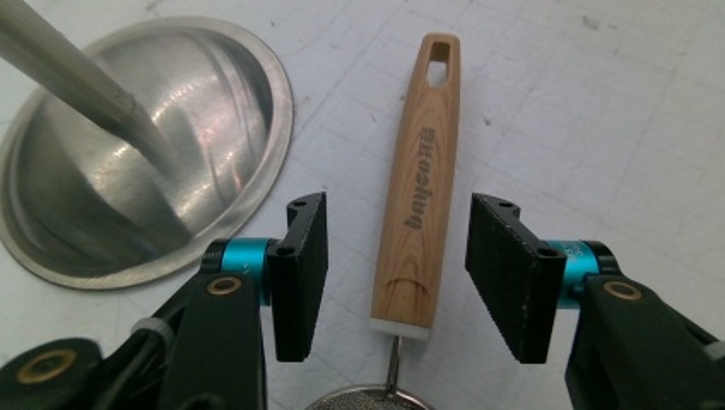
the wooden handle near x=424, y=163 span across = 2.2 centimetres.
